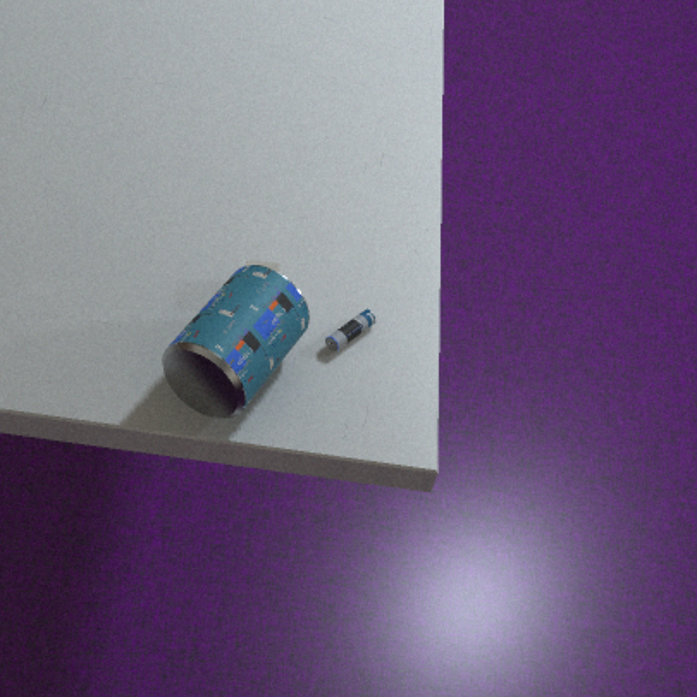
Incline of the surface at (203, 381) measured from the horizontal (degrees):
90
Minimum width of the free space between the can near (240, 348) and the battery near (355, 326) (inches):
1
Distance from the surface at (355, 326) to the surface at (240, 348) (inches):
6
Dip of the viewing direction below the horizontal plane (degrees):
47
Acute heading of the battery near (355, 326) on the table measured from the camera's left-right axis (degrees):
49
